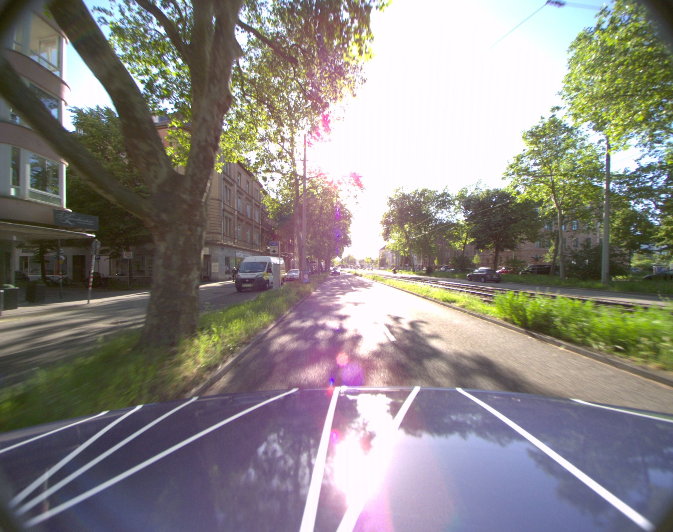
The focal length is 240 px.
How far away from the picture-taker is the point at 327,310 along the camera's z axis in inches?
366

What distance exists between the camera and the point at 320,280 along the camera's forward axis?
943 inches

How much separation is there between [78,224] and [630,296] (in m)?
28.6

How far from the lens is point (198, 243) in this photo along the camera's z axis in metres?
3.97

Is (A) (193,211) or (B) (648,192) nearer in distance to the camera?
(A) (193,211)

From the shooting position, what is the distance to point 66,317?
332 inches

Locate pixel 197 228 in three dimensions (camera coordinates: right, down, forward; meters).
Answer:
(-2.35, -0.67, 3.96)

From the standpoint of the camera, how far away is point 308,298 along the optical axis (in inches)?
501

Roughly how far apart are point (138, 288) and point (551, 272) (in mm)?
41881

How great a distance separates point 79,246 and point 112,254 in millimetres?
6991

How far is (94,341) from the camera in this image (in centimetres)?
578

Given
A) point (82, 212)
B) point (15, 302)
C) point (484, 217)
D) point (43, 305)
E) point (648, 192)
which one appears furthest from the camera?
point (484, 217)

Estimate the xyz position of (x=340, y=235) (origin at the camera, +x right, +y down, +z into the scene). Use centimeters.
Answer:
(97, -1058, 7622)

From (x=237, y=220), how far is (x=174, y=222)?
29471mm

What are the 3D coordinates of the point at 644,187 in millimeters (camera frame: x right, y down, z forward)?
(24715, -6563, 19047)

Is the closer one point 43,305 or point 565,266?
point 43,305

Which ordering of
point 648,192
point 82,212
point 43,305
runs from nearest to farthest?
point 43,305 < point 82,212 < point 648,192

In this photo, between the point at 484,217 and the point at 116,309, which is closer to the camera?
the point at 116,309

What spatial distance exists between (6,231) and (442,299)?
16.2m

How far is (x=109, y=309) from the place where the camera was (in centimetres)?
1004

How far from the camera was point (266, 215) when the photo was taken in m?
42.7

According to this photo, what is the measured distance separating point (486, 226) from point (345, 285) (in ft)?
83.8

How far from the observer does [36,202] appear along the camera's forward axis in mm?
9644
